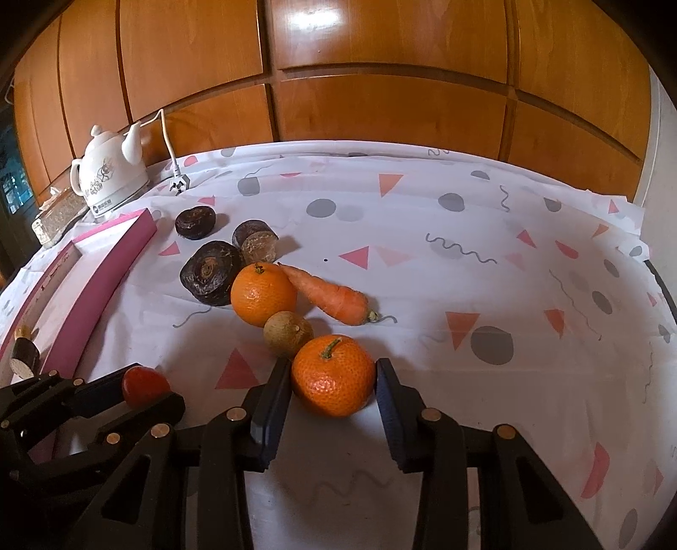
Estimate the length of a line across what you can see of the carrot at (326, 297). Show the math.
True size ≈ 5.0 cm
Edge pixels: (290, 282), (369, 315)
Apparent size = sqrt((369 - 290)^2 + (315 - 282)^2) = 86 px
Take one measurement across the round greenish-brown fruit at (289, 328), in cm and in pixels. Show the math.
True size ≈ 2.4 cm
Edge pixels: (270, 349), (301, 317)
Apparent size = sqrt((301 - 270)^2 + (349 - 317)^2) = 45 px
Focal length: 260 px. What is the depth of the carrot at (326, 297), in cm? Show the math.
Depth = focal length * true size / apparent size = 260 * 5.0 / 86 = 15.1 cm
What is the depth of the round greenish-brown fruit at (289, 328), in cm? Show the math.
Depth = focal length * true size / apparent size = 260 * 2.4 / 45 = 13.9 cm
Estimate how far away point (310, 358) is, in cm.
10.8
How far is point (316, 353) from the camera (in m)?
0.109
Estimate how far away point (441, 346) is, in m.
0.140
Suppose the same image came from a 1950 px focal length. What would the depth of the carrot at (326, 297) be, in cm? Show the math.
Depth = focal length * true size / apparent size = 1950 * 5.0 / 86 = 113.4 cm
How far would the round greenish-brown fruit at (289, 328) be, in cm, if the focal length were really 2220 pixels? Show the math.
Depth = focal length * true size / apparent size = 2220 * 2.4 / 45 = 118.4 cm
